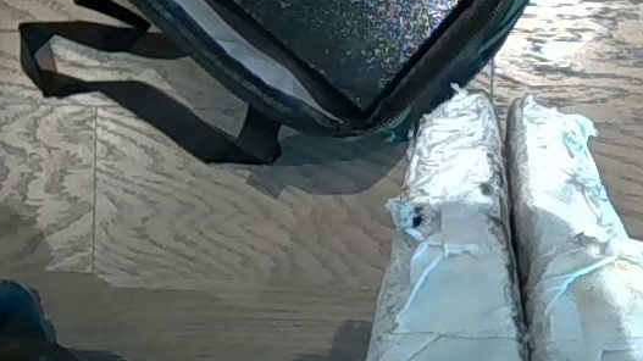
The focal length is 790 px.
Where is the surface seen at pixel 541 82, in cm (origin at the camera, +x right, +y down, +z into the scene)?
(16.5, -7.3, 57.3)

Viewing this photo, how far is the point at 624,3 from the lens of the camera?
561 mm

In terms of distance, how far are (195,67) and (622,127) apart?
1.072 ft

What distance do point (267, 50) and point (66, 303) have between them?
0.29 metres

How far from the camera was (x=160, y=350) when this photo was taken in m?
0.63

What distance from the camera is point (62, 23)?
0.63 m

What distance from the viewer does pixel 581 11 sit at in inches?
22.30

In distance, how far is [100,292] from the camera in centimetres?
63.2

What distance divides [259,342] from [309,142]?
15.8 centimetres

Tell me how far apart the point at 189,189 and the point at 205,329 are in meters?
0.11

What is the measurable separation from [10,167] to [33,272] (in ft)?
0.27

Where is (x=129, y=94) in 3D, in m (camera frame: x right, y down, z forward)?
(-0.143, -0.065, 0.622)

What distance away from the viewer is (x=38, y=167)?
637 mm

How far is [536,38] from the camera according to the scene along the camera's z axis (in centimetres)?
57.3

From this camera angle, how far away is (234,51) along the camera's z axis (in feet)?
1.52

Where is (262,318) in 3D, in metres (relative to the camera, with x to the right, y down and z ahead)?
(-0.043, 0.106, 0.613)

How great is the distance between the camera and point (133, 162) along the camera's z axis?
2.049 ft
